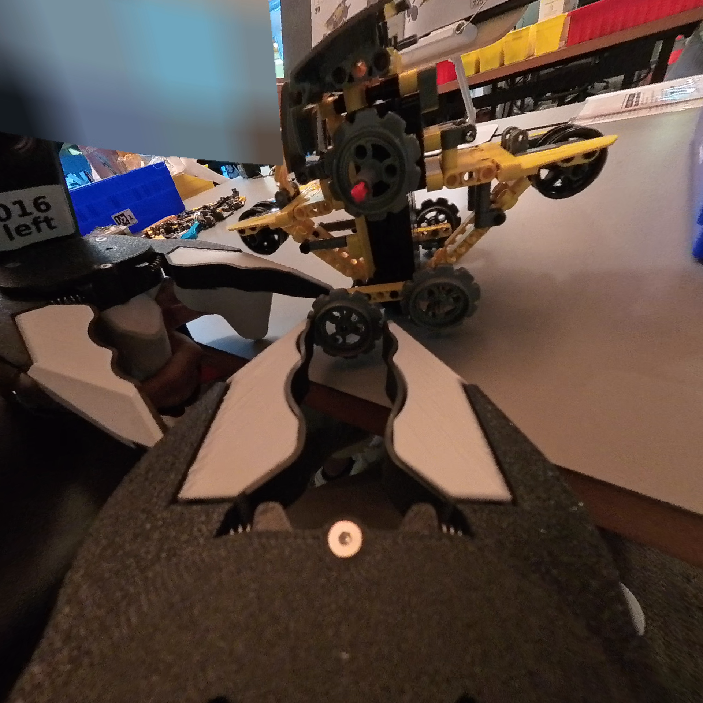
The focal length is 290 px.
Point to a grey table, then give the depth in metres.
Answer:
[551,342], 0.145 metres

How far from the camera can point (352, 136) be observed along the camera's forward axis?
0.384 ft

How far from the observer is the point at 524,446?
0.242 feet

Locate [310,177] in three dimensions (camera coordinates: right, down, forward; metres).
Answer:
(-0.020, -0.086, 0.145)

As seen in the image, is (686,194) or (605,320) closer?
(605,320)

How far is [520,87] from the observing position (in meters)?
1.38

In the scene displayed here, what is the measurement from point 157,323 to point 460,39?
51.7 centimetres

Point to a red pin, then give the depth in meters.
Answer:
(358,192), 0.127 meters

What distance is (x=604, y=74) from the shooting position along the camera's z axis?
49.43 inches

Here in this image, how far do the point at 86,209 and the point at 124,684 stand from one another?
2.623 feet

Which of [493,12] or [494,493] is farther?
[493,12]

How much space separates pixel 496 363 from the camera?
14.4cm

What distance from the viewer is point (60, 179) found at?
0.16 metres

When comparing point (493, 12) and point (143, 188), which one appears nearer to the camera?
point (493, 12)

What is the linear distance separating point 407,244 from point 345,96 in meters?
0.07

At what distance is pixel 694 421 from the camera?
0.10 metres

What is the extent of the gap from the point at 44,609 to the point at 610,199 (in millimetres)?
449

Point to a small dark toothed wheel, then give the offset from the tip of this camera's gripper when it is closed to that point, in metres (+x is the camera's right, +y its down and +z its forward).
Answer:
[347, 328], offset (-0.002, 0.003, -0.006)

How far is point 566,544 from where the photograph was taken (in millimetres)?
55

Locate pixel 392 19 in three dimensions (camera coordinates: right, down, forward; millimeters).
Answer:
(60, -481, 427)
